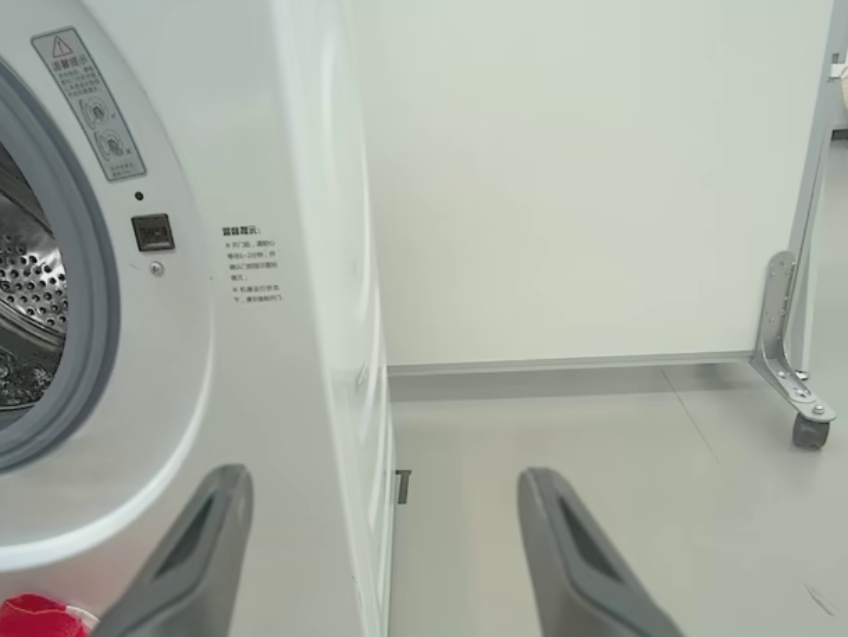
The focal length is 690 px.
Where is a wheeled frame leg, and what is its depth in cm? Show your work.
Location: (769, 359)
Endpoints: (767, 281), (807, 448)
Apparent span = sqrt((807 - 767)^2 + (448 - 281)^2) = 172 px
Actual span ≈ 24.0 cm
Depth = focal length * actual span / apparent span = 690 * 24.0 / 172 = 96.3 cm
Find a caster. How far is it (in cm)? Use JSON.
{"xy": [806, 429], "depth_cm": 87.5}
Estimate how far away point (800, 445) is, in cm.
88.8
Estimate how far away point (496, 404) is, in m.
1.060
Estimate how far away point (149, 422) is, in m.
0.438
